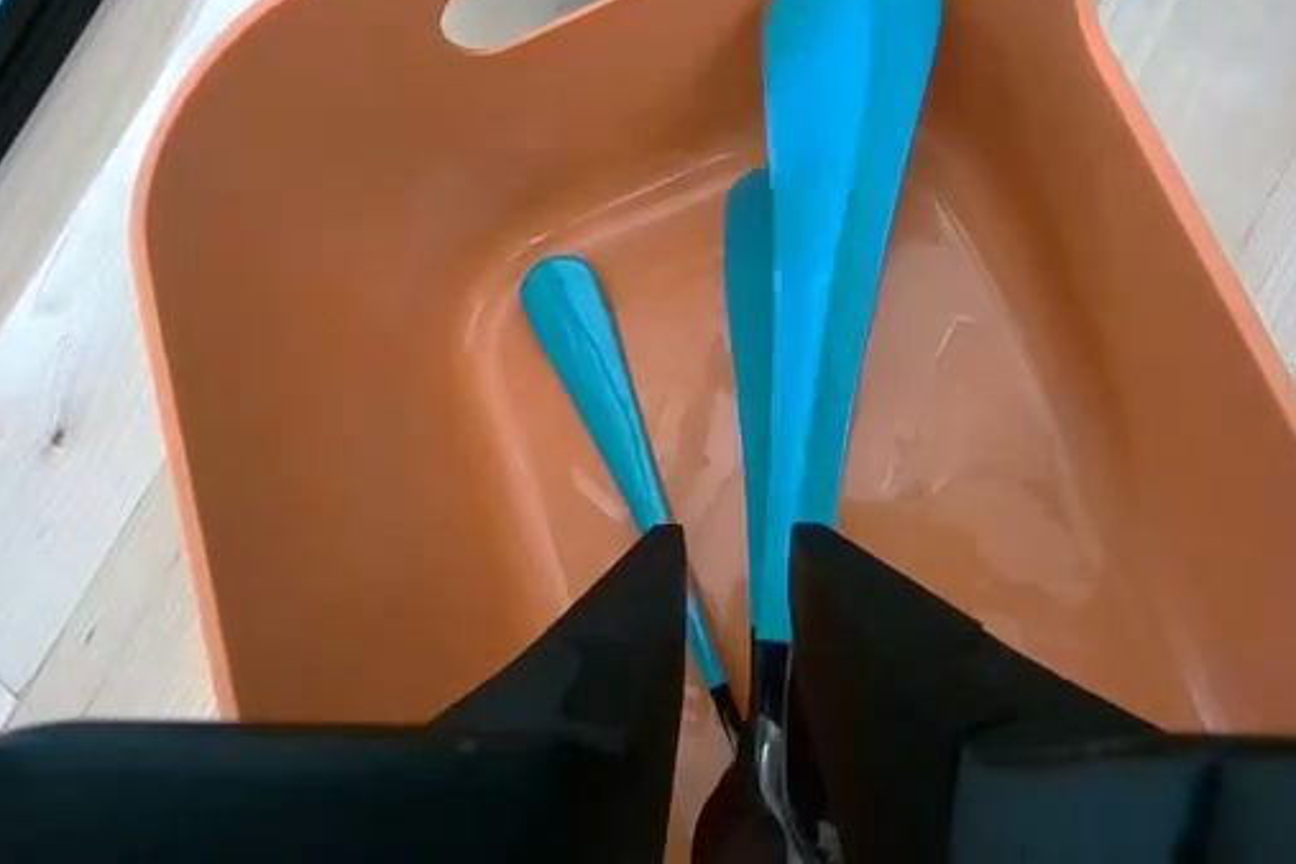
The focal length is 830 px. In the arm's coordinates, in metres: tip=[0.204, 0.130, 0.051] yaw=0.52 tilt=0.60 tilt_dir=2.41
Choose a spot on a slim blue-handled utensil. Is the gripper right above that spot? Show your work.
Slim blue-handled utensil: pixel (566, 310)
Going straight down, the gripper lands at: (762, 566)
Offset right in the image ≈ -0.041 m
Offset up in the image ≈ 0.055 m
Image right, in the arm's axes = (cos(yaw), sin(yaw)) = (cos(0.52), sin(0.52)) = (0.868, 0.497)
Image up, in the arm's axes = (-sin(yaw), cos(yaw)) = (-0.497, 0.868)
Move = offset right × image right + offset up × image up = -0.041 × (0.868, 0.497) + 0.055 × (-0.497, 0.868) = (-0.063, 0.027) m
Target = tip + move = (0.204, 0.130) + (-0.063, 0.027) = (0.141, 0.157) m
Length of the move = √((-0.063)² + 0.027²) = 0.069 m
Lined up (within 0.02 m)? 0.069 ≥ 0.02, so no
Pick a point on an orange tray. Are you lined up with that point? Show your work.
Orange tray: pixel (1095, 484)
Going straight down, the gripper lands at: (762, 566)
Offset right in the image ≈ 0.062 m
Offset up in the image ≈ 0.015 m
Image right, in the arm's axes = (cos(yaw), sin(yaw)) = (cos(0.52), sin(0.52)) = (0.868, 0.497)
Image up, in the arm's axes = (-sin(yaw), cos(yaw)) = (-0.497, 0.868)
Move = offset right × image right + offset up × image up = 0.062 × (0.868, 0.497) + 0.015 × (-0.497, 0.868) = (0.046, 0.044) m
Target = tip + move = (0.204, 0.130) + (0.046, 0.044) = (0.250, 0.174) m
Length of the move = √(0.046² + 0.044²) = 0.064 m
Lined up (within 0.02 m)? 0.064 ≥ 0.02, so no
